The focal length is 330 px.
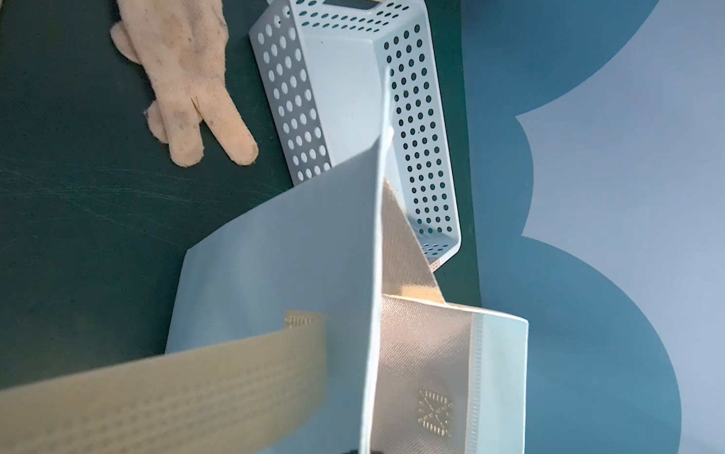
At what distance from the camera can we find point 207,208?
0.30 meters

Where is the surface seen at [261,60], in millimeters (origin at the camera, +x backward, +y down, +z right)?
(-336, -144, -96)

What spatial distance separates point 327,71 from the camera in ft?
1.34

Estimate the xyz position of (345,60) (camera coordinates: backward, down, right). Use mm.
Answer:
(-431, -187, -20)

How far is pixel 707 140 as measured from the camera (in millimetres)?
485

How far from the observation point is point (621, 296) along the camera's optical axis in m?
0.56

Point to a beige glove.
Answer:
(179, 48)

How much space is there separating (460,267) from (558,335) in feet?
0.77

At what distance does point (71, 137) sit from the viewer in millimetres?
243

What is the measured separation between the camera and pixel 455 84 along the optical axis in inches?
25.51

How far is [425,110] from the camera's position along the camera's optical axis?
0.46 metres

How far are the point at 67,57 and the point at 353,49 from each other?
11.44 inches

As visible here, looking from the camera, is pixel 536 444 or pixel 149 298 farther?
pixel 536 444

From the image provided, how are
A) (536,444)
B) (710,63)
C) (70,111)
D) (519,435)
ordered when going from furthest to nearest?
(536,444) > (710,63) > (70,111) > (519,435)

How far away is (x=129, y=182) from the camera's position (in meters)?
0.26

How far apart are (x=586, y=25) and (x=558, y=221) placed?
297 mm

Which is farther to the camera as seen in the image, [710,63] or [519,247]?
[519,247]

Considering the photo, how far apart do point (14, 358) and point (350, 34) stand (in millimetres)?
425
